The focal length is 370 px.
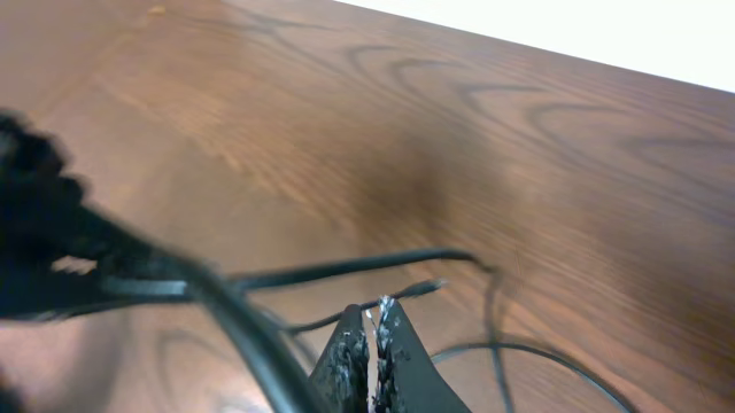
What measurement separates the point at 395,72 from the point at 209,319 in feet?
1.326

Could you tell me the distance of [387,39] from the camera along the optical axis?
1.866 ft

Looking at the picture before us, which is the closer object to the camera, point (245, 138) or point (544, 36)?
point (544, 36)

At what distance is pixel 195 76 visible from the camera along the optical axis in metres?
0.650

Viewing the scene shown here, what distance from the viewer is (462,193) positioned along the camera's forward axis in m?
0.419

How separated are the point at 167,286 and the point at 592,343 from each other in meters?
0.337

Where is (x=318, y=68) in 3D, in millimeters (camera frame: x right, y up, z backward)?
(-71, 212, -578)

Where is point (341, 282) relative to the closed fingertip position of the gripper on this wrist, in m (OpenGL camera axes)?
(-0.024, -0.050, -0.312)

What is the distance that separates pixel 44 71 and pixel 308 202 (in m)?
0.658

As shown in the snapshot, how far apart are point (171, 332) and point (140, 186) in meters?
0.243

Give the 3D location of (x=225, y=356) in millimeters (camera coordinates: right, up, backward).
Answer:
(-150, -164, -402)

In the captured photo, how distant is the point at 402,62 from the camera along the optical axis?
537 millimetres

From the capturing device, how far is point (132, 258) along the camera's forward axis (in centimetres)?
16.0

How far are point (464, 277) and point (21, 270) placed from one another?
0.334 m

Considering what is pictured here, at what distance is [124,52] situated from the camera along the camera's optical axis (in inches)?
29.66

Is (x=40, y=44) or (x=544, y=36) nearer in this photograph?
(x=544, y=36)

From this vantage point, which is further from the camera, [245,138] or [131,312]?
[245,138]

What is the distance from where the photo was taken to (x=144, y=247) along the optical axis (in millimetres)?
163

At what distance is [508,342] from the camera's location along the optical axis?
33.8 cm

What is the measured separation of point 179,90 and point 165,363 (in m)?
0.453

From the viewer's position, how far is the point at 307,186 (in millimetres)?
478

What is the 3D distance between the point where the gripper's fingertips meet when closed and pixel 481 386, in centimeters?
28.5

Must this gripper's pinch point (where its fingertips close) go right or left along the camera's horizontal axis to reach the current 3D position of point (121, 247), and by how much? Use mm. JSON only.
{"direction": "left", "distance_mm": 102}

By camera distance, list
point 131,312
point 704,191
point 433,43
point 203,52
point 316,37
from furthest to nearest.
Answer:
point 203,52 → point 316,37 → point 433,43 → point 131,312 → point 704,191

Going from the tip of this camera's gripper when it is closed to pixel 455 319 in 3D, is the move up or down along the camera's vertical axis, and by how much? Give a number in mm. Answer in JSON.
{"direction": "down", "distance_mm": 76}

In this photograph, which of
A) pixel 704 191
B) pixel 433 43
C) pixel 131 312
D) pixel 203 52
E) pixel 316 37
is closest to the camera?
pixel 704 191

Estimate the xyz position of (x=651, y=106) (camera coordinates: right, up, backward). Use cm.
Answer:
(31.8, 10.9, -40.8)
